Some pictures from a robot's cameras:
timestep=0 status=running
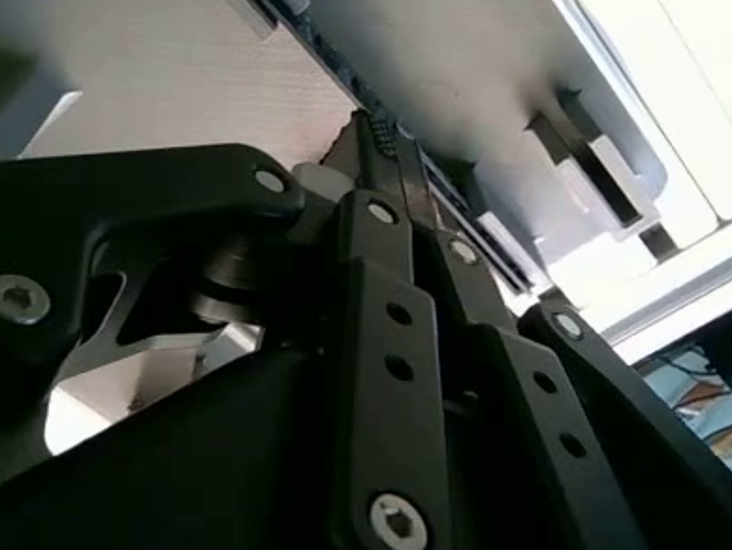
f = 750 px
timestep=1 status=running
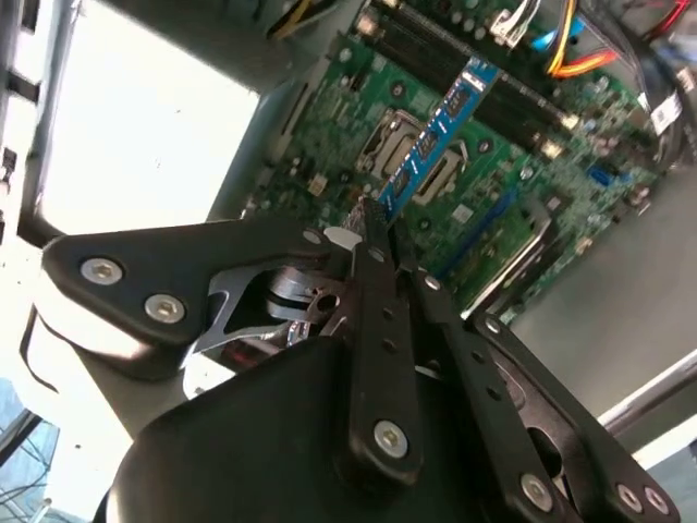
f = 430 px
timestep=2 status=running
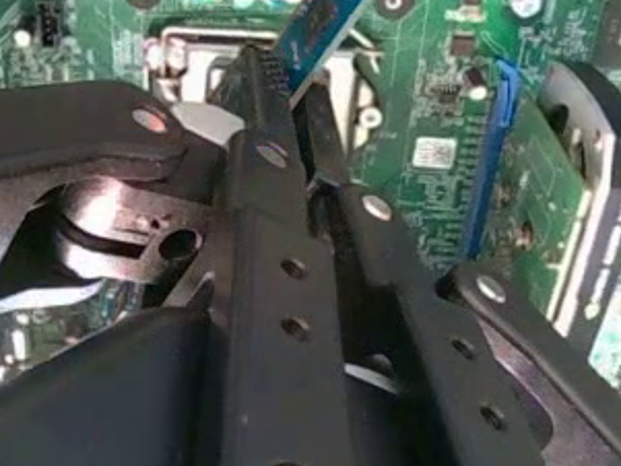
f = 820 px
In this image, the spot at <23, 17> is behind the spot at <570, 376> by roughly 12.2 cm.
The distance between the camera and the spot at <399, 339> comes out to 10.3 cm.
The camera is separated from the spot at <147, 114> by 12.2 cm.
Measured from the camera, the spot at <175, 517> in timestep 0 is 6.6 cm away.
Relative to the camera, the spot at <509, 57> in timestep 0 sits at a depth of 20.4 cm.
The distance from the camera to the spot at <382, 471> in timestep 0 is 7.3 cm.
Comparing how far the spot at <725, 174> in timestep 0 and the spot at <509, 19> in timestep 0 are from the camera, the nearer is the spot at <509, 19> in timestep 0.
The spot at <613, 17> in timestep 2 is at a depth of 24.7 cm.
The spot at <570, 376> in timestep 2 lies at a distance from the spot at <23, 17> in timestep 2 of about 19.2 cm.
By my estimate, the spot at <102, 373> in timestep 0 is 26.6 cm from the camera.
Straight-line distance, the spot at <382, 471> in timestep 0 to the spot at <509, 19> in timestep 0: 15.7 cm.
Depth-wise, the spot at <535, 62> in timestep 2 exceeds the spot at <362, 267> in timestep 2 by 13.9 cm.
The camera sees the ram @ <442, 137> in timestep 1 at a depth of 15.1 cm.
